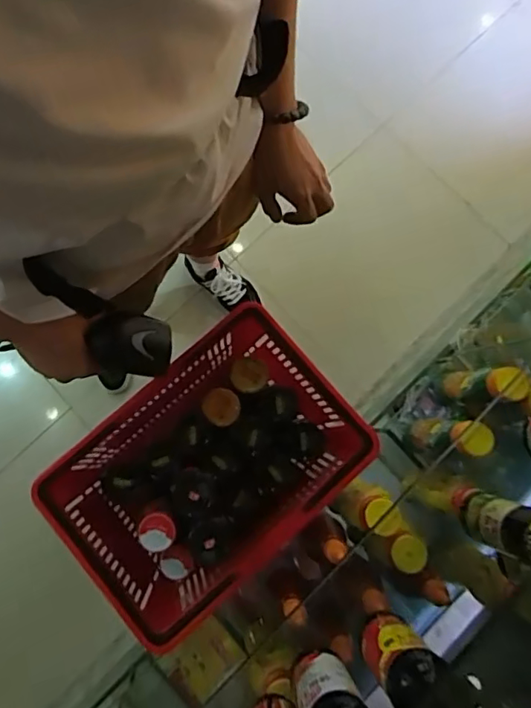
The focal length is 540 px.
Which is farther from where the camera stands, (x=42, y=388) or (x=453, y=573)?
(x=42, y=388)

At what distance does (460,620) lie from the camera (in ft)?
3.524

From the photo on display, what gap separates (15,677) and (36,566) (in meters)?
0.303

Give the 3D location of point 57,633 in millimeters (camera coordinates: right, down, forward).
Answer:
(-664, 871, 1732)

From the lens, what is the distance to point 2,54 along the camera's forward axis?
213mm

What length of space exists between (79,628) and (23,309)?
163.7 centimetres

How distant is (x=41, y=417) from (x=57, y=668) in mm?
843

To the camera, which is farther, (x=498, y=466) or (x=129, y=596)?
(x=498, y=466)

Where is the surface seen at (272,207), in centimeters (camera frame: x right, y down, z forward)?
(0.6, -18.8, 67.7)

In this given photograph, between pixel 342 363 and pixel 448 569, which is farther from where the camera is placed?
pixel 342 363

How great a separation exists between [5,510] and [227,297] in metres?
1.125

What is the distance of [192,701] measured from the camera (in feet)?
3.840

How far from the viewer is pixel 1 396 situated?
78.74 inches

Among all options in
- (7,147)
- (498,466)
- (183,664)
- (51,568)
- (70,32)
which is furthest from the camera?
(51,568)

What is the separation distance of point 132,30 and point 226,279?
3.943 ft

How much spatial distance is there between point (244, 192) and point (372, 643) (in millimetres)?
560

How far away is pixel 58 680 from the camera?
5.550 ft

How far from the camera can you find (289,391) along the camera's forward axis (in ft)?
3.217

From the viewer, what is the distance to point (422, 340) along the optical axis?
1.640m

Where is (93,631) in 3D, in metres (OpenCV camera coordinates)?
(-0.566, 0.884, 1.787)

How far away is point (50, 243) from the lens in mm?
382

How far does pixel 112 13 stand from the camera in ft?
0.792

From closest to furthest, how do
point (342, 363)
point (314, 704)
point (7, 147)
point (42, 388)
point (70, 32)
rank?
point (70, 32)
point (7, 147)
point (314, 704)
point (342, 363)
point (42, 388)
